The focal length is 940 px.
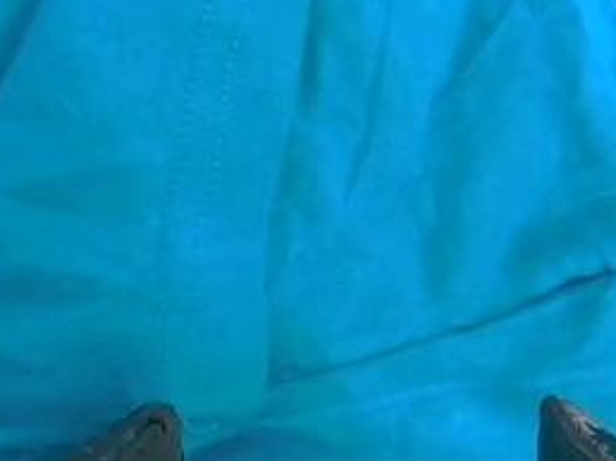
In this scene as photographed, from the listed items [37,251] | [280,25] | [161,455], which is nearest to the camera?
[161,455]

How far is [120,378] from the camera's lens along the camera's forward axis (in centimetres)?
16.1

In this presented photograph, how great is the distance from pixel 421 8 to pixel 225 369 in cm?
8.4

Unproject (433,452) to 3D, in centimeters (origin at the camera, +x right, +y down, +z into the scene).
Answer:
(2.5, 4.4, 18.3)

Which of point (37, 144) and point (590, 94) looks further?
point (590, 94)

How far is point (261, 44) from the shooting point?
0.590 feet

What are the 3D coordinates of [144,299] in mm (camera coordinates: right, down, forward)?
(-29, 12, 165)

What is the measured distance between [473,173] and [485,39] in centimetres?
2.8

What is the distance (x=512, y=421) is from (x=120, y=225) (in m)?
0.087

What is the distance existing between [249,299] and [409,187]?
42mm

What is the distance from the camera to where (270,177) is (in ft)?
0.585

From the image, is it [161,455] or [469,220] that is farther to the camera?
[469,220]

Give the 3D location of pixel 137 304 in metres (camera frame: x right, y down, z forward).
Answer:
(-0.030, 0.013, 0.164)

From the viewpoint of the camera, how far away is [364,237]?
0.187 m

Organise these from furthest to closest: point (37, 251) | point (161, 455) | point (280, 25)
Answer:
point (280, 25)
point (37, 251)
point (161, 455)

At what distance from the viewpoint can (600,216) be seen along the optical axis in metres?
0.190

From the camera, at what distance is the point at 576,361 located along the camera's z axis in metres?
0.189

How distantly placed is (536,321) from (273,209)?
6.0 centimetres

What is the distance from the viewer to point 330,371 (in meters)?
0.181

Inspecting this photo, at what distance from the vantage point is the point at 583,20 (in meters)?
0.197

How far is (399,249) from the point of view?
0.190 m

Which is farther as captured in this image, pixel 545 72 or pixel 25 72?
pixel 545 72

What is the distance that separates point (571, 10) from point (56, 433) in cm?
13.2
